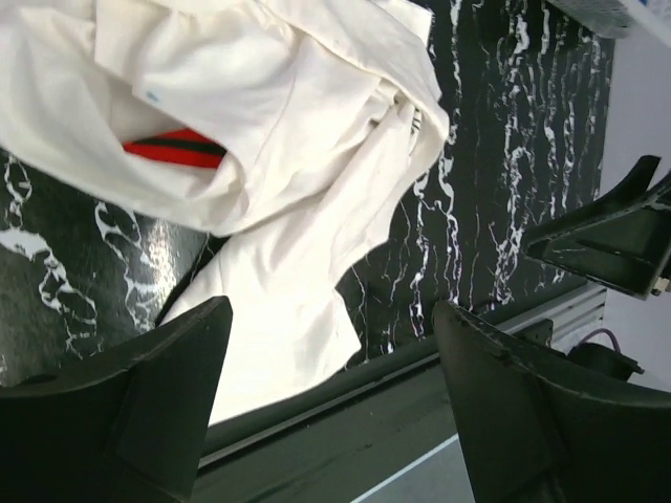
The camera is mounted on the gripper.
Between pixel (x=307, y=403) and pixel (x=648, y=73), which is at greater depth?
pixel (x=648, y=73)

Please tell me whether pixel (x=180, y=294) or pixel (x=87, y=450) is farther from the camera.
pixel (x=180, y=294)

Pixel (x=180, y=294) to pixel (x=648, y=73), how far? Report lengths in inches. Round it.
30 inches

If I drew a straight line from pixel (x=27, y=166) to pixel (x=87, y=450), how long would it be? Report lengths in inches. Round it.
10 inches

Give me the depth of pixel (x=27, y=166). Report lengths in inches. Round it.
10 inches

